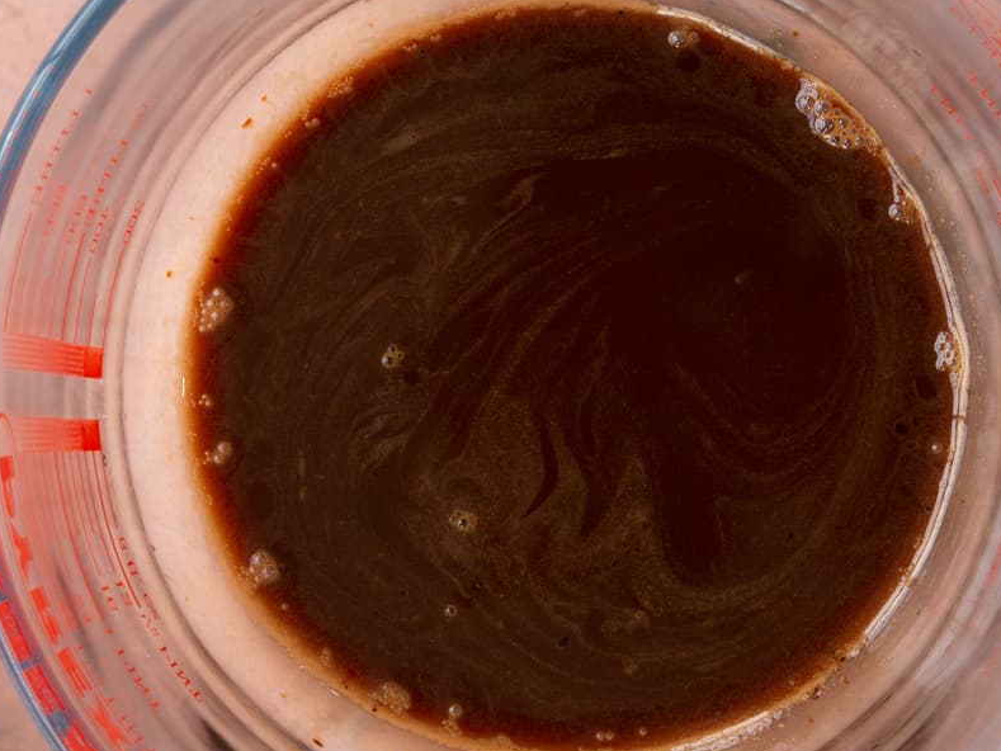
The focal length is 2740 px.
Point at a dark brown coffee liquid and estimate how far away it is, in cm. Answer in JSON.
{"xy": [574, 381], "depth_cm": 34.7}
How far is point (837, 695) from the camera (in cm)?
35.3
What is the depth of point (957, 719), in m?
0.34
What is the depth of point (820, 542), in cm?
34.9
